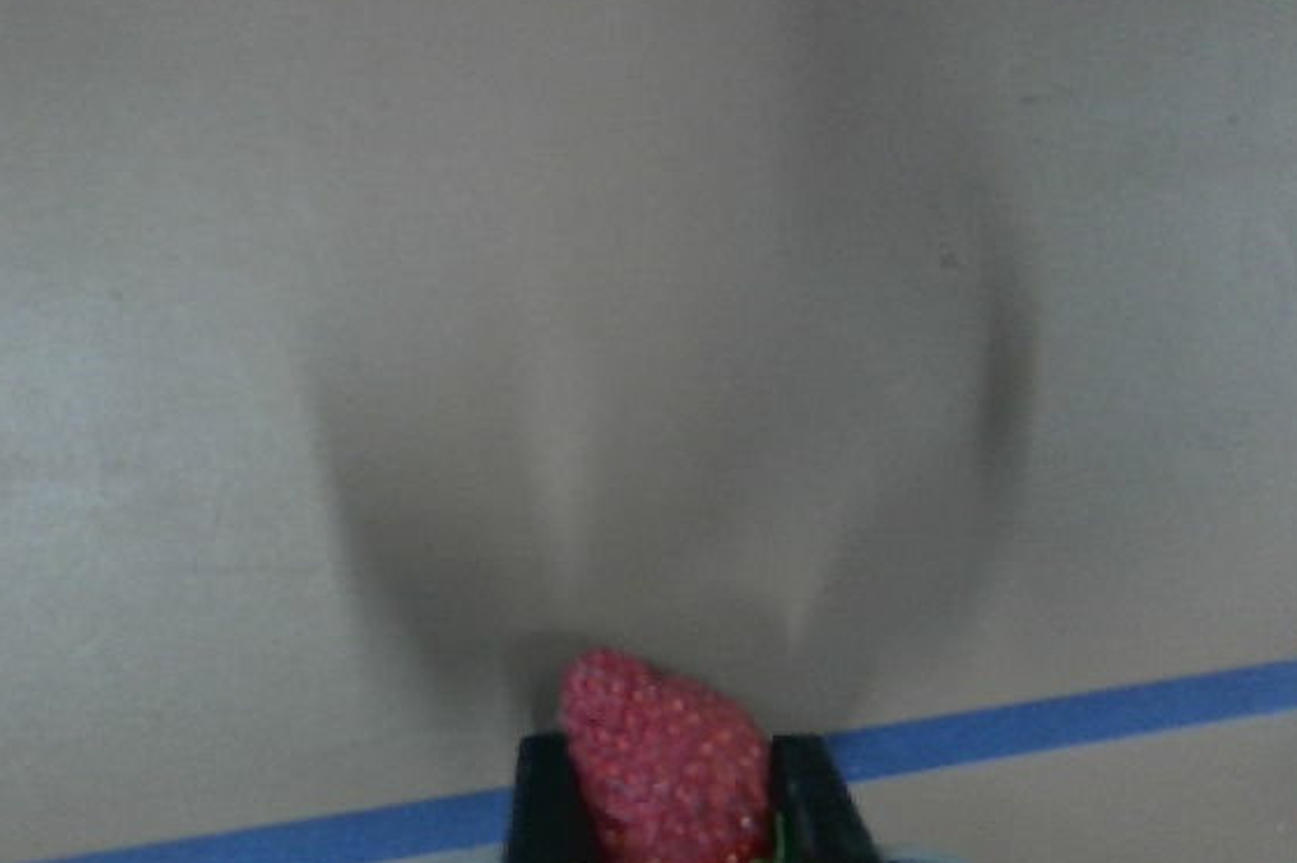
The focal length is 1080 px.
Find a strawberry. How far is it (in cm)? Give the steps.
Position in the image: (667, 755)
Opposite edges: (584, 798), (766, 762)
Apparent size = sqrt((766 - 584)^2 + (798 - 762)^2) = 186 px
Real size ≈ 2.5 cm
Distance from the camera = focal length * real size / apparent size = 1080 * 2.5 / 186 = 14.5 cm
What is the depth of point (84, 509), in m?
0.137
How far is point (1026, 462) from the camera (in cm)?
15.8
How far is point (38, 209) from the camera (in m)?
0.123
